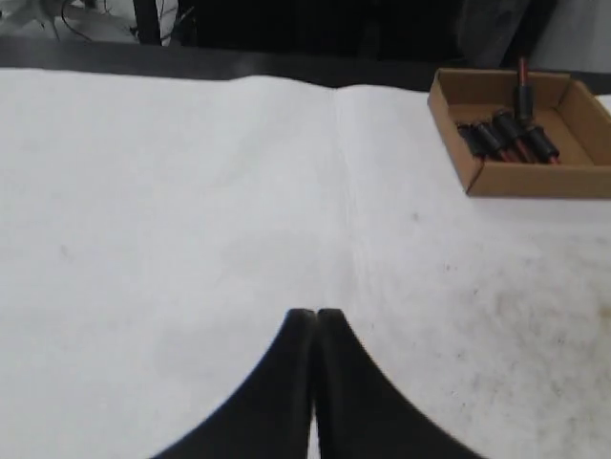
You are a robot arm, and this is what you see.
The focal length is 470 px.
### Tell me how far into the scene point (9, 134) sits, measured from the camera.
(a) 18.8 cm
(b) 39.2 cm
(b)

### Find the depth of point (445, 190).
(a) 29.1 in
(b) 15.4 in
(b)

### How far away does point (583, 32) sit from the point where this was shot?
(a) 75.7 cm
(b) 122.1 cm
(b)

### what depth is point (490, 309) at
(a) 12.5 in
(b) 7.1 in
(a)

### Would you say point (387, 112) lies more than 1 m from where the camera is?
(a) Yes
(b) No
(b)

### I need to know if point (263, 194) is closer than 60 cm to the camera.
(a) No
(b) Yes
(b)

